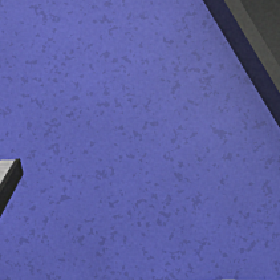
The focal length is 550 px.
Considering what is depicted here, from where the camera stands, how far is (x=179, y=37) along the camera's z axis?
0.276m

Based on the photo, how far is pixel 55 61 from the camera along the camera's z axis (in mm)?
283

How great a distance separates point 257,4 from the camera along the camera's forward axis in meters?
0.268

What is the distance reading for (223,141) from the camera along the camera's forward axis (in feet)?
0.908

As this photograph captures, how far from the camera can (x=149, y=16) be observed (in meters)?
0.277

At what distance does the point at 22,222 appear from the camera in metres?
0.290

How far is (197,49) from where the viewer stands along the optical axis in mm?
275

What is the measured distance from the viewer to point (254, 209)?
277 millimetres
